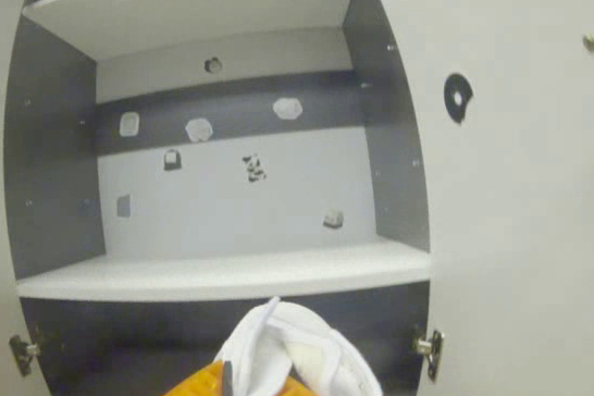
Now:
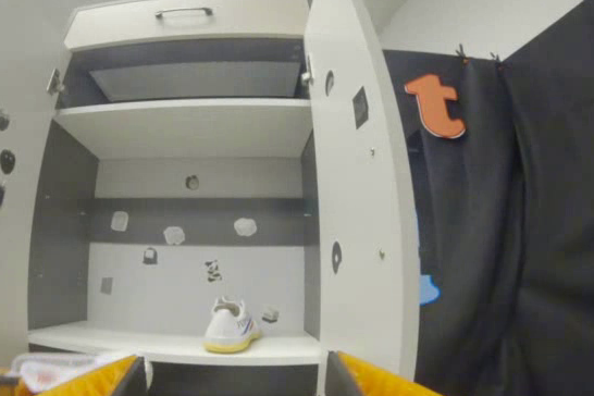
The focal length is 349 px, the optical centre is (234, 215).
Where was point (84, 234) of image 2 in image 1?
[88, 148]
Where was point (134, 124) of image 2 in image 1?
[125, 1]
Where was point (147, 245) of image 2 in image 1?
[167, 147]
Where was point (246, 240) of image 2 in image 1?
[291, 125]
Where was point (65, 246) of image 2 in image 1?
[65, 165]
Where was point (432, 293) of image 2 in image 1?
hidden
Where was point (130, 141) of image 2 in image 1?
[126, 28]
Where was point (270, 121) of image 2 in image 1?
out of view
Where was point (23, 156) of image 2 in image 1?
out of view
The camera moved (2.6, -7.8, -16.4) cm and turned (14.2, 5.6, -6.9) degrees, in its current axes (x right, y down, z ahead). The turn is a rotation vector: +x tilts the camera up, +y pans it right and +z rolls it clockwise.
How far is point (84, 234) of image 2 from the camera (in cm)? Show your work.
Same point in image 1: (88, 148)
Lens distortion: too large to triangulate
Estimated depth ≈ 77.8 cm
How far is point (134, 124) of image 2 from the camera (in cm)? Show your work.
Same point in image 1: (125, 1)
Lens distortion: too large to triangulate
Estimated depth ≈ 66.7 cm
